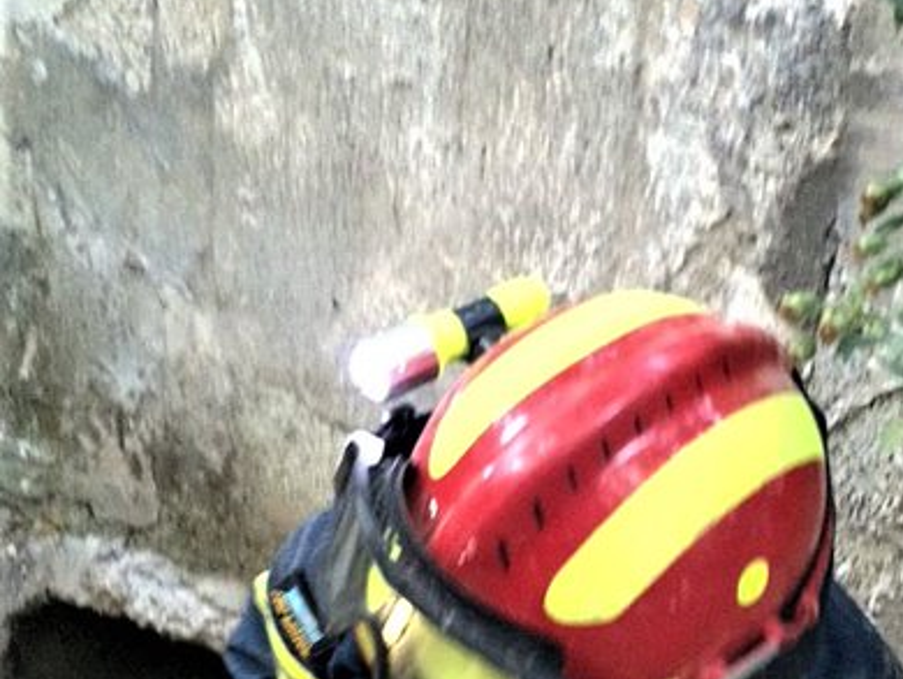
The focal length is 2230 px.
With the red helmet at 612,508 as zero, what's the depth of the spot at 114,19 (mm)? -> 513
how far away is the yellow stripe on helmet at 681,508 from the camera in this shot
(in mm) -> 1166
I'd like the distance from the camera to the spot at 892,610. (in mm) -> 1523
